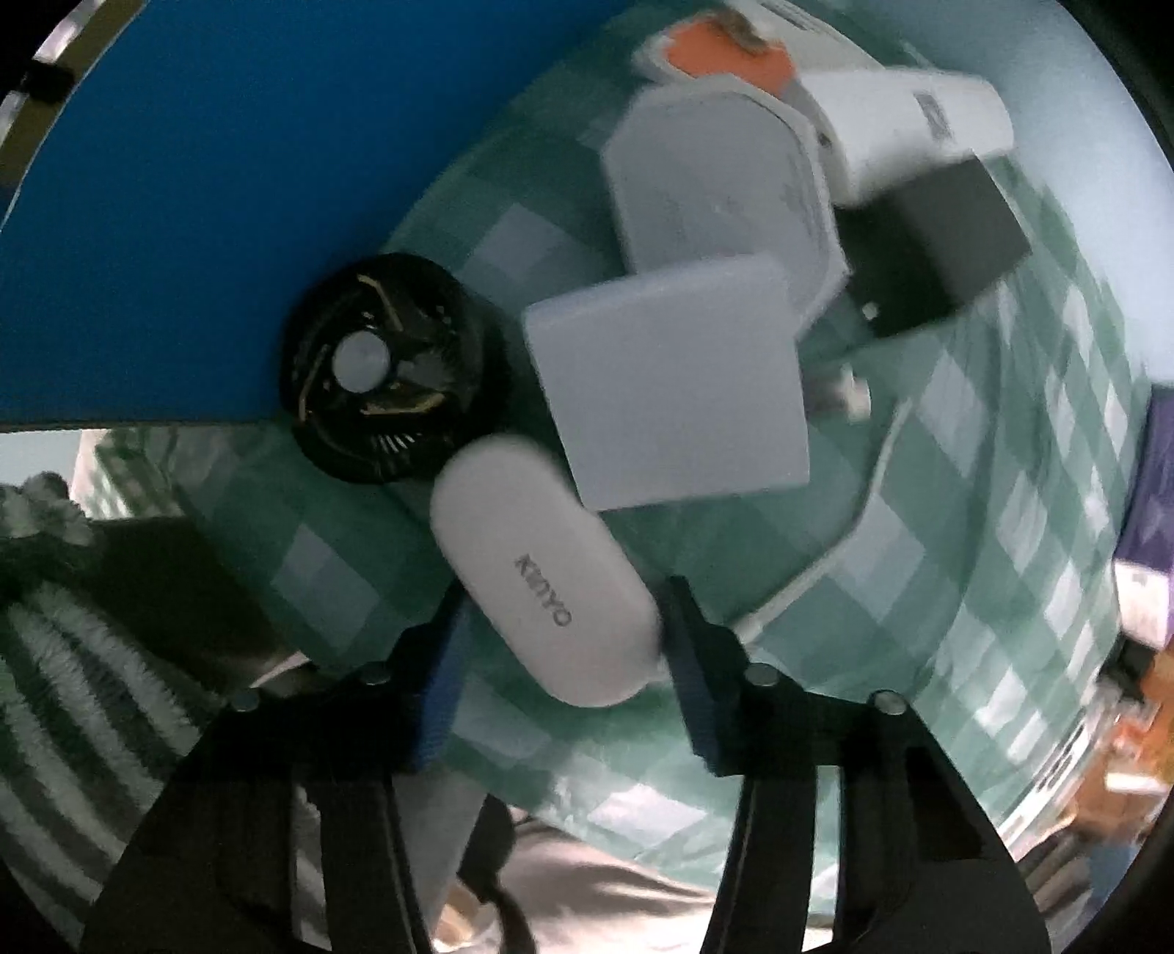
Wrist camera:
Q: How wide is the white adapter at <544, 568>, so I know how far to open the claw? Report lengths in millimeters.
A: Around 36 mm.
